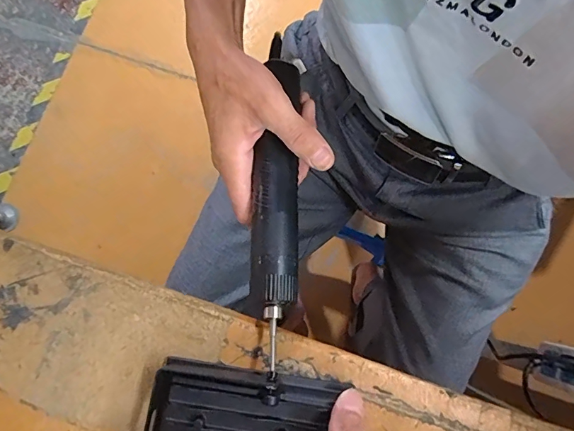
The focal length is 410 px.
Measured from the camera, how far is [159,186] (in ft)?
3.796

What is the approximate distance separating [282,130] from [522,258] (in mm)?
388

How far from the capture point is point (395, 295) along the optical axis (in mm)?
559

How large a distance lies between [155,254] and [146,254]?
0.077 ft

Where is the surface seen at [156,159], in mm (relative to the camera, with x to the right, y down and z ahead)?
(-375, -160, 1173)

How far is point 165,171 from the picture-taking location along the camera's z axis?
1162mm

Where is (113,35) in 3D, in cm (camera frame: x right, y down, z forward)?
(-49.3, -51.0, 115.9)

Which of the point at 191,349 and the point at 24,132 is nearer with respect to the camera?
the point at 191,349

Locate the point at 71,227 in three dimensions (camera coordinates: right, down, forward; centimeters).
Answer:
(-58.4, 3.4, 110.7)

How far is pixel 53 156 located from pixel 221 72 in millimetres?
1060

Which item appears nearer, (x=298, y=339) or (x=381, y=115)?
(x=298, y=339)

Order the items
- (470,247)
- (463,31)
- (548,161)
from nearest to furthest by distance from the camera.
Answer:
(463,31), (548,161), (470,247)

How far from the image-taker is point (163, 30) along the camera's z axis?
117.6 cm

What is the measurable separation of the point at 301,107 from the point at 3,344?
0.911 feet

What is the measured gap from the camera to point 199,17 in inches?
11.97

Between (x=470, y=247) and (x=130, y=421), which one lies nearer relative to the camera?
(x=130, y=421)

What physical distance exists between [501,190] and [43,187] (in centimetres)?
114.7

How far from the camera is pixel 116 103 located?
118.0cm

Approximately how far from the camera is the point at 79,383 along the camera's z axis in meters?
0.278

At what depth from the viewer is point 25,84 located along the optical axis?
1.175m

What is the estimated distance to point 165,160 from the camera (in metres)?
1.171

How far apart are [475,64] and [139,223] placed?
1.003m

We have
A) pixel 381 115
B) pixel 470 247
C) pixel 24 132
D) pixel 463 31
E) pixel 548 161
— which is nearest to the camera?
pixel 463 31
